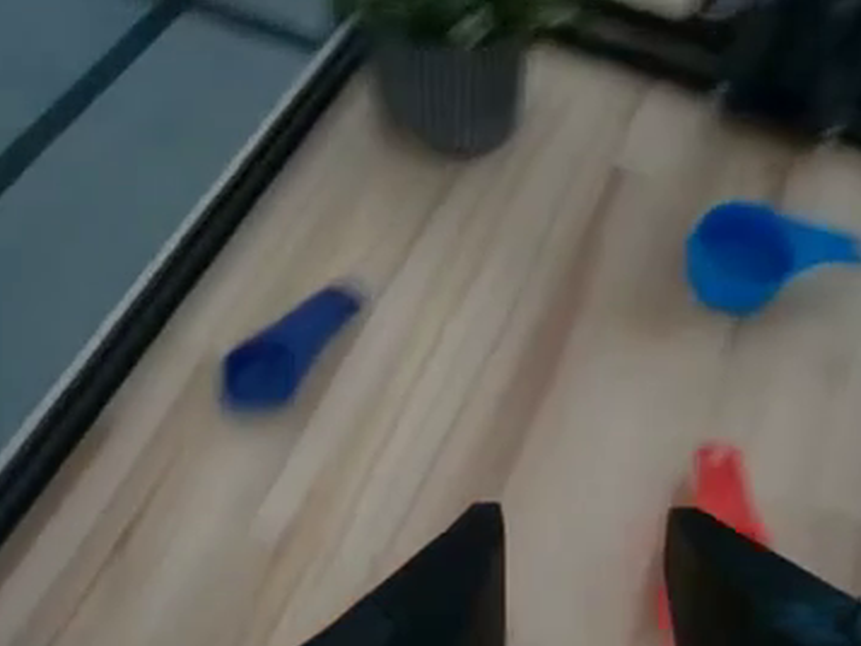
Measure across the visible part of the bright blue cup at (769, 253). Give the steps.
Real size ≈ 7.0 cm
Opposite edges: (744, 200), (784, 283)
Size in the image = √((784 − 744)² + (283 − 200)²) = 92 px
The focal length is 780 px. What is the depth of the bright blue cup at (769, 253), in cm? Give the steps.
Distance = focal length × real size / size in the image = 780 × 7.0 / 92 = 59.3 cm
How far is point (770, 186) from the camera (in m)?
0.676
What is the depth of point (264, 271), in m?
0.593
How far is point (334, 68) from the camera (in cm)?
67.7
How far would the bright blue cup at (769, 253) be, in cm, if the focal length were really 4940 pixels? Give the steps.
Distance = focal length × real size / size in the image = 4940 × 7.0 / 92 = 375.9 cm
